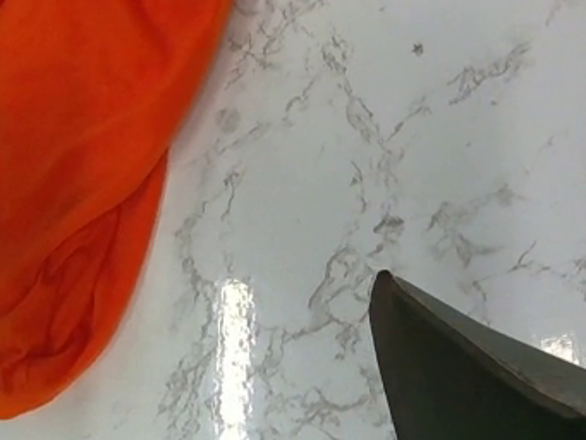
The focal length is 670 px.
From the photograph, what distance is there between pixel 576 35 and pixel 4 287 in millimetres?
299

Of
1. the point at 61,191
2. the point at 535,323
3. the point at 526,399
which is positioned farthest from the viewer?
the point at 61,191

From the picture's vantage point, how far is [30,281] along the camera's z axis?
0.34 m

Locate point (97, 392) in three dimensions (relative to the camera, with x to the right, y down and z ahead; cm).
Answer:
(-10.3, 9.1, 34.4)

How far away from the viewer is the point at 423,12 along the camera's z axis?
0.32 metres

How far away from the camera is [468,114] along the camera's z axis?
311 millimetres

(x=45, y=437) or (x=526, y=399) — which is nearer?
(x=526, y=399)

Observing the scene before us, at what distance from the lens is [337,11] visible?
0.33 metres

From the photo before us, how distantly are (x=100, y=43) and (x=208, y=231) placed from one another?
0.371 ft

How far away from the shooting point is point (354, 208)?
0.32 meters

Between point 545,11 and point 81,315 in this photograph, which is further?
point 81,315

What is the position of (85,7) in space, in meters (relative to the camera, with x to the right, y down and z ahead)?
(-0.108, -0.111, 0.335)

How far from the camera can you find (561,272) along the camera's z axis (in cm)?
29.6

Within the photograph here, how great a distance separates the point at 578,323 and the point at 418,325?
19.2 cm

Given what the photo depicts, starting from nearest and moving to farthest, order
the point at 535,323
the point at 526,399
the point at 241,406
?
1. the point at 526,399
2. the point at 535,323
3. the point at 241,406

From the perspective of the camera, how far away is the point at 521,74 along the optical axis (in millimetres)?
308

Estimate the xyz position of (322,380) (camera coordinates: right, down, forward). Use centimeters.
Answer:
(1.2, 7.4, 31.6)

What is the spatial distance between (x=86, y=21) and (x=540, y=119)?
0.22 m

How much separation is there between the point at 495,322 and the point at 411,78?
114mm

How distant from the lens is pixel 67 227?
336mm

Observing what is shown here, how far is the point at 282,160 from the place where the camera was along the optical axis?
33.1 centimetres

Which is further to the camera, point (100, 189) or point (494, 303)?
point (100, 189)

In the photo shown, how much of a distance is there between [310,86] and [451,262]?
105mm
